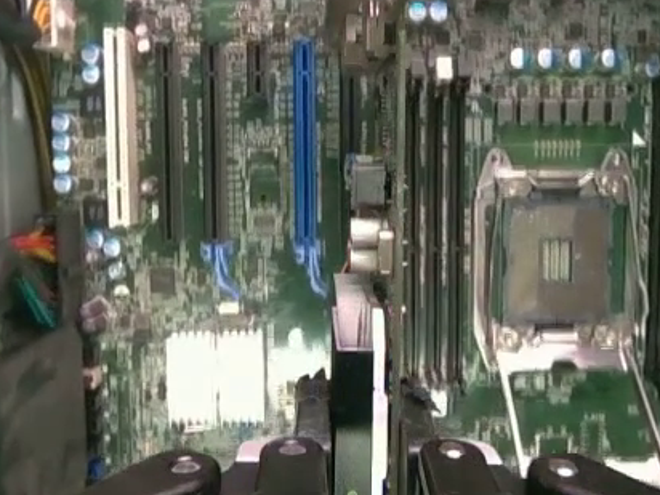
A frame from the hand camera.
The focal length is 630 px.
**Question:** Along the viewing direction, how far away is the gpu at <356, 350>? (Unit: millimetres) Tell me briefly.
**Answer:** The depth is 134 millimeters.

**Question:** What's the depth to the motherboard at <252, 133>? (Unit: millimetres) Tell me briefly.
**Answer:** 285 millimeters or so.

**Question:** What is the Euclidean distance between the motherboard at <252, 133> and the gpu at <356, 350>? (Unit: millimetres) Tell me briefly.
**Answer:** They're about 173 millimeters apart.

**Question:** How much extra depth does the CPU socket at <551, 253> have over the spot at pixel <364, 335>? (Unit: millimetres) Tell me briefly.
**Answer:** 157 millimeters, approximately.

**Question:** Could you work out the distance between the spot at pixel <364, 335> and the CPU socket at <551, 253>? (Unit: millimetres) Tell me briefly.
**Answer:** About 184 millimeters.

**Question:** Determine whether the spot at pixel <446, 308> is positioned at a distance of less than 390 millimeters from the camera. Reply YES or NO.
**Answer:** YES

